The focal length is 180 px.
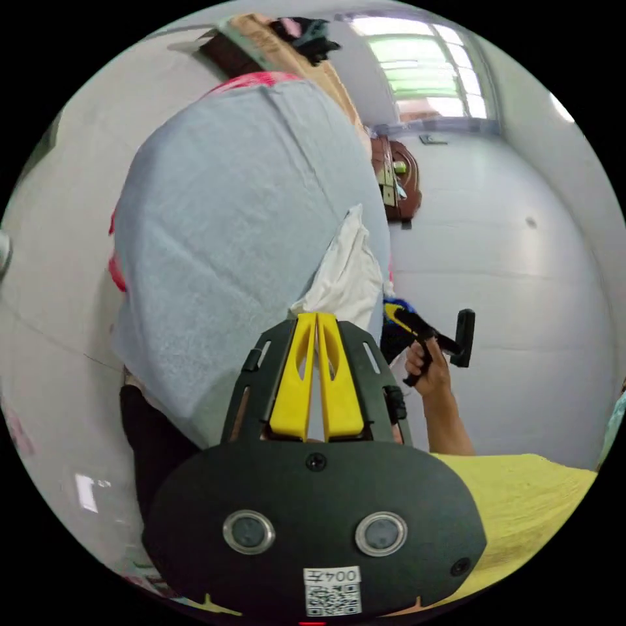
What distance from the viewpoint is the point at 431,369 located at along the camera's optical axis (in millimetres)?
290

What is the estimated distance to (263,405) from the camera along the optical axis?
0.217 feet

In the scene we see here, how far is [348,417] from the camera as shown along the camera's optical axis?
6.4cm

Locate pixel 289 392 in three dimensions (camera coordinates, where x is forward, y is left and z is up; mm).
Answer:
(72, 12, -31)

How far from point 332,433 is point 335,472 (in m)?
0.017

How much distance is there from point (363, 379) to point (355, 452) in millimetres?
34

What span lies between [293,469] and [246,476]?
1.5cm

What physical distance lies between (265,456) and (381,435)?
1.62 inches

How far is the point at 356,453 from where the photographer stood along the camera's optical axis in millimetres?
47

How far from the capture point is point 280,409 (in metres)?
0.066

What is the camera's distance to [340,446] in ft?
0.162

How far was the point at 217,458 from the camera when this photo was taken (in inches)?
1.69

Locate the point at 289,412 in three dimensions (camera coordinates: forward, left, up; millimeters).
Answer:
(65, 11, -36)

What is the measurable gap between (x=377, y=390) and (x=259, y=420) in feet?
0.163

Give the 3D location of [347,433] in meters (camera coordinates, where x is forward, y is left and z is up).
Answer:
(0.060, -0.011, -0.043)

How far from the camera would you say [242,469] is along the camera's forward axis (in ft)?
0.135

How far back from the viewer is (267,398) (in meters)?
0.069
